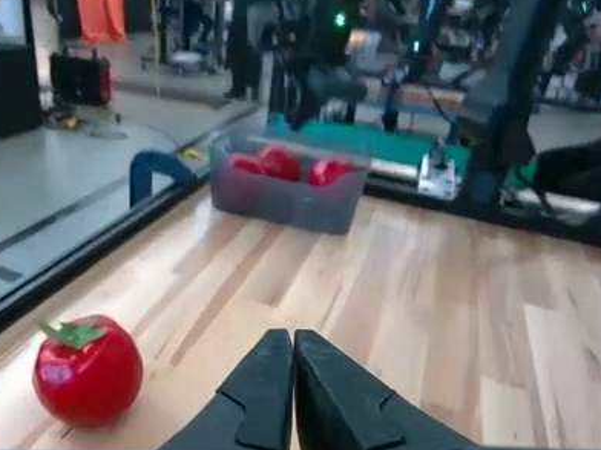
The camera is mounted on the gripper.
I need the width of the red fruit seen at (86, 369). I need it in inches. Reply in plain English.
Looks like 2.5 inches.
Depth estimate for the red fruit seen at (86, 369), please. I need it in inches. Reply in plain English.
I'd estimate 11.4 inches.
